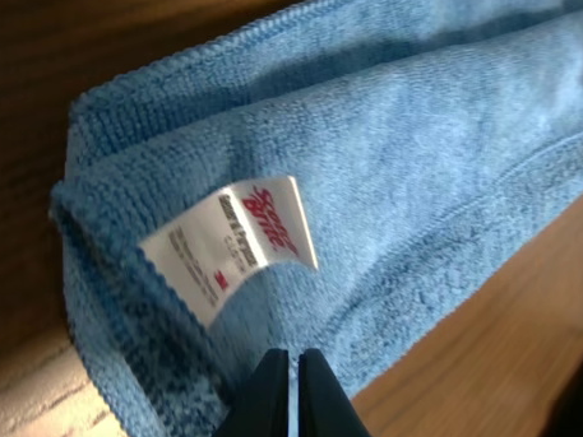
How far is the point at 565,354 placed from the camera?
0.874ft

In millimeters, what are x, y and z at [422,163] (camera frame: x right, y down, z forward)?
(44, -19, 141)

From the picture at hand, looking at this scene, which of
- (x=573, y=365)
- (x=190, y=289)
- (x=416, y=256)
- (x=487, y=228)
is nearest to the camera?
(x=190, y=289)

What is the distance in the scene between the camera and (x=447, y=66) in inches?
5.28

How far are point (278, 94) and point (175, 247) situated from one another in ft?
0.183

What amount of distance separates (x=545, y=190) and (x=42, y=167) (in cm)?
19.9

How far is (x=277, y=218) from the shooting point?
3.39 inches

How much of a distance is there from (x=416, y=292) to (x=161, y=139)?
0.345ft

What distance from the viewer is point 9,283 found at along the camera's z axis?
9.2 cm

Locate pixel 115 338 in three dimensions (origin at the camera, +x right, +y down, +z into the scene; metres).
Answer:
(-0.039, 0.027, 0.091)

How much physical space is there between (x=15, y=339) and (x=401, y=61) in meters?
0.127

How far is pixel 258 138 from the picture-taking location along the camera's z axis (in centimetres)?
9.6

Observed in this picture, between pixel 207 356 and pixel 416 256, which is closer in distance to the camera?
pixel 207 356

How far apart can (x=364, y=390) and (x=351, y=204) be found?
0.270ft

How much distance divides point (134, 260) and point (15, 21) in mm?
58

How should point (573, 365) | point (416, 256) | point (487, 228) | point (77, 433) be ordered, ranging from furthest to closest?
point (573, 365) > point (487, 228) > point (416, 256) > point (77, 433)

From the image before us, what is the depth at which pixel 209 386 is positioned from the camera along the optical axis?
0.094 m

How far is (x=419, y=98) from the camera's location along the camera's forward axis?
128 mm

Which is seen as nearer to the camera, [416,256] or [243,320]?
[243,320]

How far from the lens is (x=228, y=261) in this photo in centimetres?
8.7

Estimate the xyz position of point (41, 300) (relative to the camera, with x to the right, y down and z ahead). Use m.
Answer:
(-0.058, 0.019, 0.096)

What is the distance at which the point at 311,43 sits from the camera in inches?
4.75
